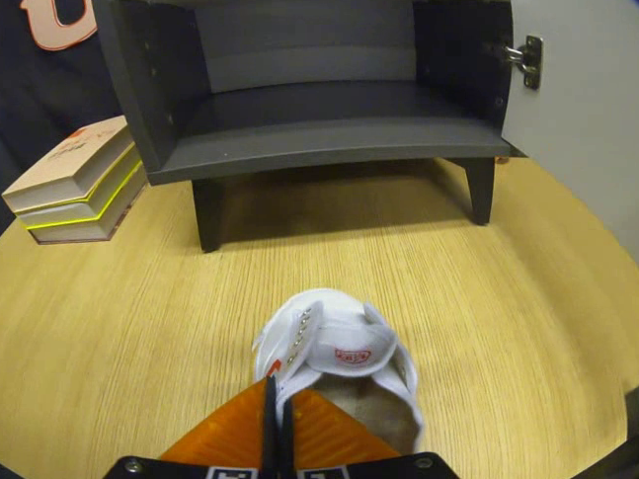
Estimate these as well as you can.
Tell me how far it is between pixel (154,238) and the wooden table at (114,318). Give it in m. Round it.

About 0.13 m.

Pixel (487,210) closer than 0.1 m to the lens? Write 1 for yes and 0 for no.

0

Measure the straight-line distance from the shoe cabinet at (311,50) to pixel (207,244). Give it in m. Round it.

About 0.37 m.

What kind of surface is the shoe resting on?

A light wood-grain surface

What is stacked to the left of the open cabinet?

A pile of thick books

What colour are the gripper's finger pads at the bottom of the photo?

The gripper's finger pads are orange.

